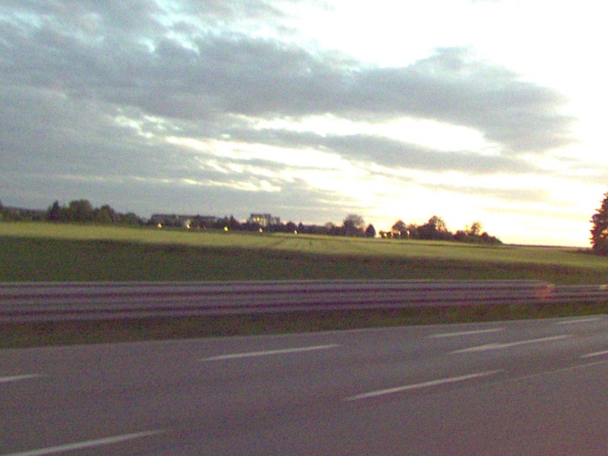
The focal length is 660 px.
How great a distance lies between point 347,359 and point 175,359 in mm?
2761

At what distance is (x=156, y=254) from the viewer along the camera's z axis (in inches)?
1514

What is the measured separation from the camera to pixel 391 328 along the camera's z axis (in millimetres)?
16122

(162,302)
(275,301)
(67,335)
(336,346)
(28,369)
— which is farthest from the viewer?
(275,301)

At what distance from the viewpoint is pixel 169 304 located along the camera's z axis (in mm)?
14330

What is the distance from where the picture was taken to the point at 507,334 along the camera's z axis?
15007 mm

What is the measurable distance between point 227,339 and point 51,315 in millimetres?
3559

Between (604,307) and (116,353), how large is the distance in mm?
19032

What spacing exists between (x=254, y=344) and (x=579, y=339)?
6994 mm

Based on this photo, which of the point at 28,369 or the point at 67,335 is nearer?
the point at 28,369

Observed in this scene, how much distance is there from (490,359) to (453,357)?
583mm

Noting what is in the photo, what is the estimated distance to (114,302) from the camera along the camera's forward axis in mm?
13618

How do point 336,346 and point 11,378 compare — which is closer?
point 11,378

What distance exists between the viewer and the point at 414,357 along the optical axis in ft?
35.8

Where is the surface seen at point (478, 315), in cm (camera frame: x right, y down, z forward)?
(534, 261, 2027)

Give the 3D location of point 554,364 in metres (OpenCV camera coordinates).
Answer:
(3.91, 2.05, 10.29)

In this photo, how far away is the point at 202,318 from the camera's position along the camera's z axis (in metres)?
16.8

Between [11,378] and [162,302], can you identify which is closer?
[11,378]

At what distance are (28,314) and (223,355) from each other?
14.9 feet

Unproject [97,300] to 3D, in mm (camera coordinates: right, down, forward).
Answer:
(-4293, 1441, 13428)

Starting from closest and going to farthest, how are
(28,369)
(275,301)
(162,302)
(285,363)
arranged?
(28,369)
(285,363)
(162,302)
(275,301)

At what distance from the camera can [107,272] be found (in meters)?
25.0

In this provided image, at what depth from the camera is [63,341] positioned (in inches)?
506
